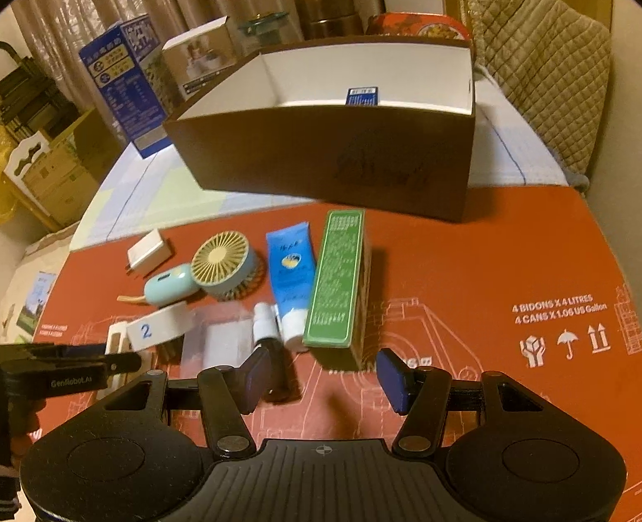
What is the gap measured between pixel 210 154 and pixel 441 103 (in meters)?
0.341

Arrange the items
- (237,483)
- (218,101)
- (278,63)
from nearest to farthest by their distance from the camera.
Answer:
(237,483), (218,101), (278,63)

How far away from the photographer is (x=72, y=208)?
3.303 feet

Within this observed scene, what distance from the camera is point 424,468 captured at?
0.154ft

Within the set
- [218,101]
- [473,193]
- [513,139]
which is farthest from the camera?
[218,101]

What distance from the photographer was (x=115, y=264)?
1.212 ft

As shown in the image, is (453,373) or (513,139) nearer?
(453,373)

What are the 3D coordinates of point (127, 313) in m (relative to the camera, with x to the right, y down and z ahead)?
(-0.229, 0.058, 0.310)

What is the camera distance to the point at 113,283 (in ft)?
1.136

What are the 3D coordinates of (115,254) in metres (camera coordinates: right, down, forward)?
(-0.303, -0.015, 0.383)

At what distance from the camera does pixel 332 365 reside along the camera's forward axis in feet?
0.711

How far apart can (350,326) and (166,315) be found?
0.513ft

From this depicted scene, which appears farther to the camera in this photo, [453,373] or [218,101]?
[218,101]

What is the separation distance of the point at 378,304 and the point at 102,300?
0.348m

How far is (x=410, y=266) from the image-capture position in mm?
268

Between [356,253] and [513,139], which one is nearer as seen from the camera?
[356,253]

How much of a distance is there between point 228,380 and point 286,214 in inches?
10.54

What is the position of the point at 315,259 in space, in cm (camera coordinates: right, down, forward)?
(-0.5, -0.2, 29.3)

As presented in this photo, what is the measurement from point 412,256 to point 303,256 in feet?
0.329

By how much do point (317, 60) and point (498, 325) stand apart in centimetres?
44.7

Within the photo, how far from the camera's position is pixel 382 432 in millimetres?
191

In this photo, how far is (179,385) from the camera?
84 millimetres

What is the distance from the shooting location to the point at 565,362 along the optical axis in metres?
0.180
